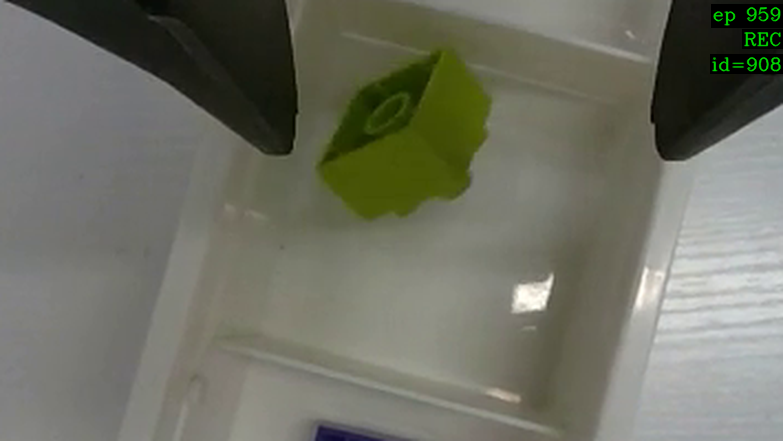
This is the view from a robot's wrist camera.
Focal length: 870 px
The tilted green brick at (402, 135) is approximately 4.1 cm in width.
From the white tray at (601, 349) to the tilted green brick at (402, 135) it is 6.2 cm.
